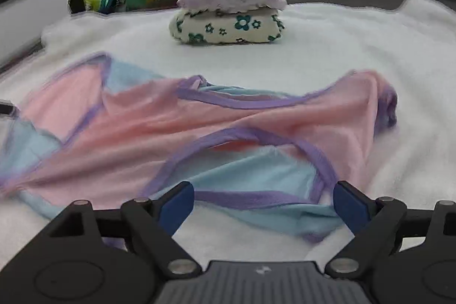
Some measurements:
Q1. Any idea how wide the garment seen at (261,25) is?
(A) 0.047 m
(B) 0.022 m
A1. (A)

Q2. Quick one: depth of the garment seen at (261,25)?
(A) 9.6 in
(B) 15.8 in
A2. (B)

